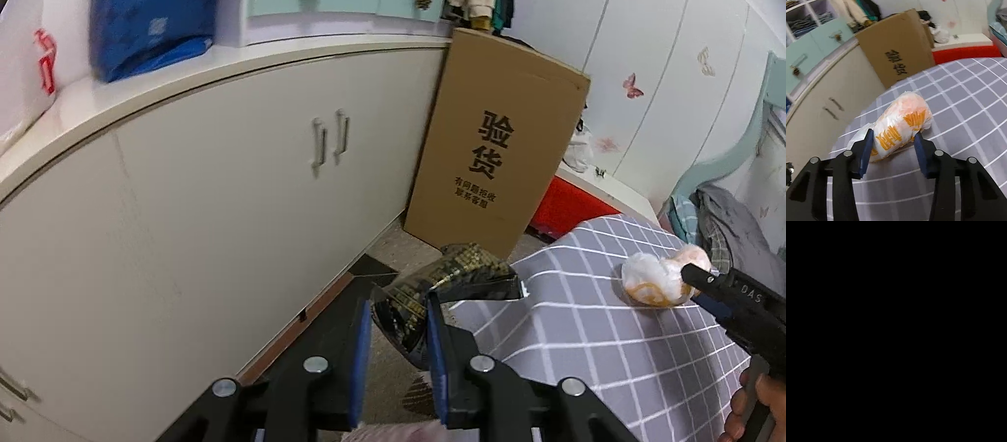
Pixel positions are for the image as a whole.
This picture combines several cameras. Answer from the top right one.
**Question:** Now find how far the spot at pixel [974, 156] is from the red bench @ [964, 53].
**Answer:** 112.7 cm.

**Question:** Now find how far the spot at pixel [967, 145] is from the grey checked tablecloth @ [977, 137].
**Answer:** 1.6 cm.

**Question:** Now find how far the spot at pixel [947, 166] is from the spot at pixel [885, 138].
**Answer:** 6.6 cm.

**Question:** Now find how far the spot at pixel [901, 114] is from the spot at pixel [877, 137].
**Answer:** 3.4 cm.

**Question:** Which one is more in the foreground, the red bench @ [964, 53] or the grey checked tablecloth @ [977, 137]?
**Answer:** The grey checked tablecloth.

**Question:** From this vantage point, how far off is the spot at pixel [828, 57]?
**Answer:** 65.4 cm.

